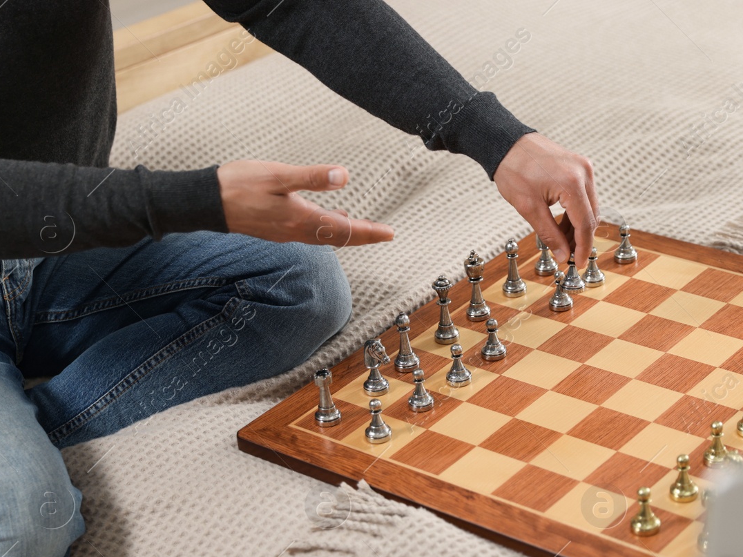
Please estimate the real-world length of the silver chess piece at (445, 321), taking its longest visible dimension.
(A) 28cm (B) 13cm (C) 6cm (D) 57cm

C

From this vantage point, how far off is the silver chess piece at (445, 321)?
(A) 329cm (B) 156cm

B

